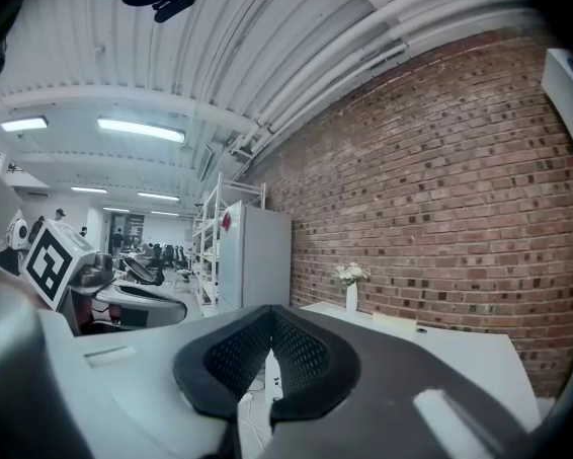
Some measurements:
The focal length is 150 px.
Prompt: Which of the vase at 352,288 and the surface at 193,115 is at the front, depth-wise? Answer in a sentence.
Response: When the vase at 352,288 and the surface at 193,115 are compared by distance to the camera, the closer is the vase at 352,288.

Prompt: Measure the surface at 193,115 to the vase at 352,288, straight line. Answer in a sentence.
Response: Taking depth into account, the surface at 193,115 and the vase at 352,288 are 242 cm apart.

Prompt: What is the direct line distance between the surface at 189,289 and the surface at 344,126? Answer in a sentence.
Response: The surface at 189,289 and the surface at 344,126 sit about 412 cm from each other.

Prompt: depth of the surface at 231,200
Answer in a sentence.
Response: From the lens, the surface at 231,200 is about 201 cm away.

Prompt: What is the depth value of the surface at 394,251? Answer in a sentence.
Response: The surface at 394,251 appears at a camera distance of 82 cm.

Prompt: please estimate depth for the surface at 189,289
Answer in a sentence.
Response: The camera sees the surface at 189,289 at a depth of 310 cm.

